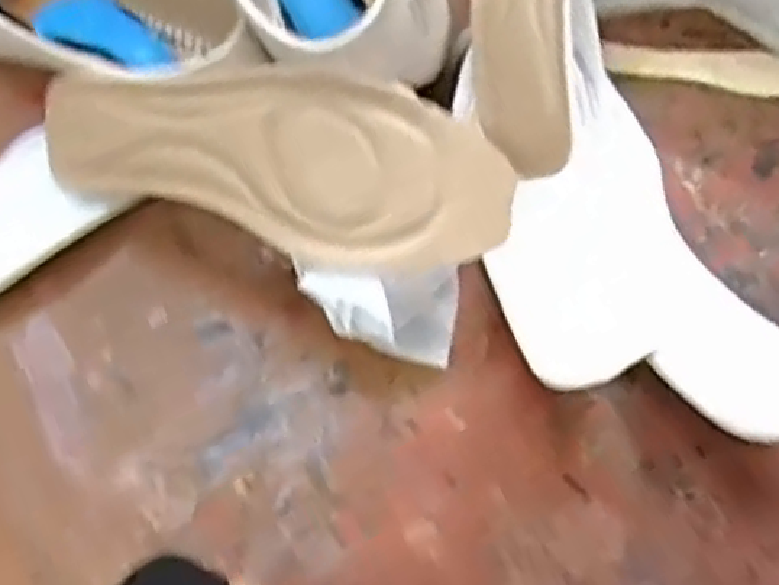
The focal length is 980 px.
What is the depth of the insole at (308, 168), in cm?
44.7
